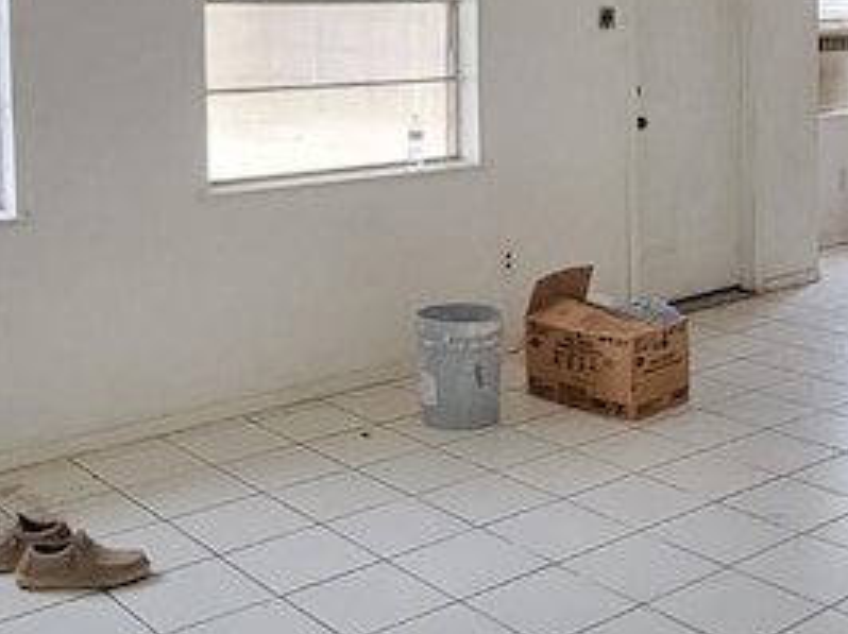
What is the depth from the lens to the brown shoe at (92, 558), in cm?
346.3
